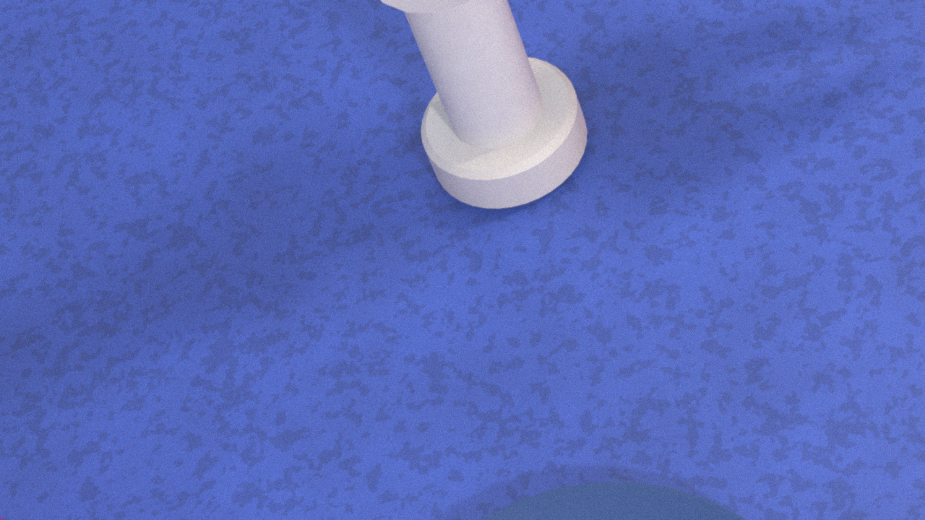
What is the distance between the camera and point (441, 110)? Use a full sentence.

In this image, the depth of point (441, 110) is roughly 1.30m.

How much distance separates the camera from point (475, 19)? Use a full sentence.

The photo places point (475, 19) at a depth of 1.19m.

Please report the distance between the lens and point (40, 47). Use a full sentence.

Looking through the camera, point (40, 47) is about 1.48m away.

how far apart point (441, 110) and point (558, 84)
Use a full sentence.

The distance from point (441, 110) to point (558, 84) is 0.07m.

